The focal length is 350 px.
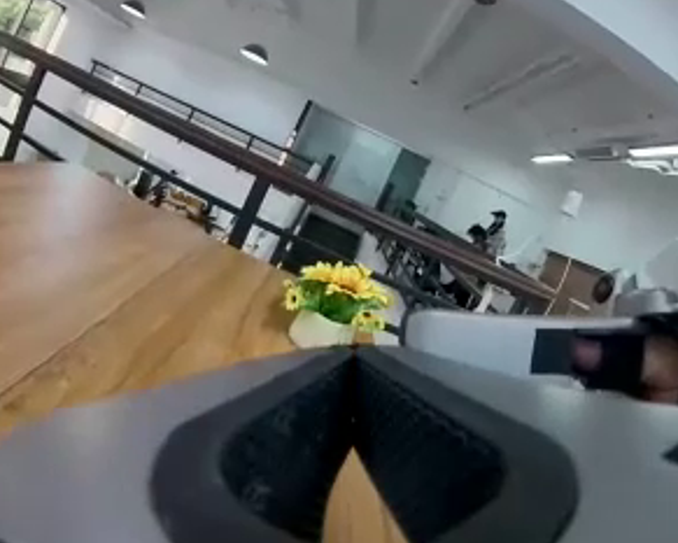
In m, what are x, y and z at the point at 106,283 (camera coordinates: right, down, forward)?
(-0.382, 0.035, 0.536)

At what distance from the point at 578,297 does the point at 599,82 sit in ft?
10.97

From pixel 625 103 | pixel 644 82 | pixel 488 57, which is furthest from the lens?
pixel 488 57

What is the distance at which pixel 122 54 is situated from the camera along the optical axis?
17.569ft

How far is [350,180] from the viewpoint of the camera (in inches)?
249.87

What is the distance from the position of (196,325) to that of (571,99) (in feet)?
17.31

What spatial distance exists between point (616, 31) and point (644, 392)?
5.569 ft

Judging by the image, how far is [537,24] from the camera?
2821 millimetres

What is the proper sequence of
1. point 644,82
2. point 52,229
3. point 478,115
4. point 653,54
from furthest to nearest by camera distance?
point 478,115 → point 644,82 → point 653,54 → point 52,229

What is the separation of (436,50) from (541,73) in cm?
163.7

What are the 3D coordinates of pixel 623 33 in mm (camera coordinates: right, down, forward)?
(1230, -934, 1003)

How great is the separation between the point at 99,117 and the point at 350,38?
505.0cm

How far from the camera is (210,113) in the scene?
5775mm

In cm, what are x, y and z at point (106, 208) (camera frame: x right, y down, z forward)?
(-56.4, -12.7, 76.0)

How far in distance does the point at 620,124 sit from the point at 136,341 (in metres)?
5.63

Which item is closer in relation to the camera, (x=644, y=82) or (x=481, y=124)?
(x=644, y=82)

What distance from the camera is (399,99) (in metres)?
5.63

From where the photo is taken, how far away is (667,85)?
110.4 cm

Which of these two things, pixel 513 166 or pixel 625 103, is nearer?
pixel 625 103

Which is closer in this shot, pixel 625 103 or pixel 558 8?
pixel 558 8

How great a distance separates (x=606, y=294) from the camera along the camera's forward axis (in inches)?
6.87

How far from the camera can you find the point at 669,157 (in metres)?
2.92

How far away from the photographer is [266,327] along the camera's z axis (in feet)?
2.22
